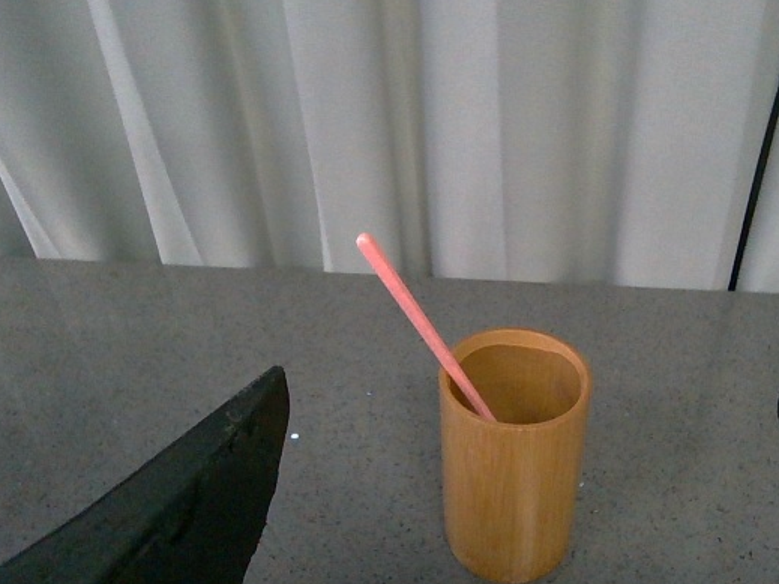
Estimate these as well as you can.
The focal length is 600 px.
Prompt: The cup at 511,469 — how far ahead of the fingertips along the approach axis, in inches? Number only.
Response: 5.2

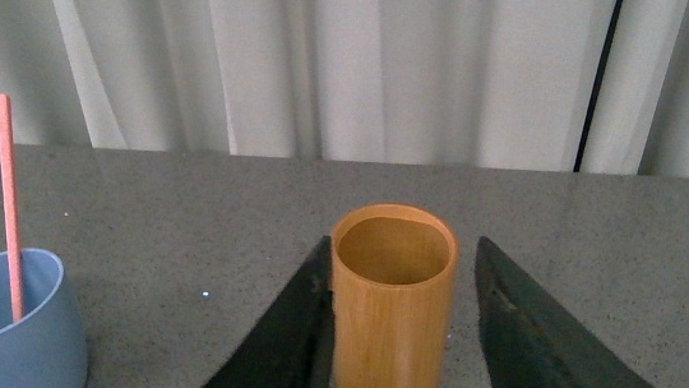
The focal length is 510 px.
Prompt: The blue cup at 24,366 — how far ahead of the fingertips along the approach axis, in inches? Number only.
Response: 4.9

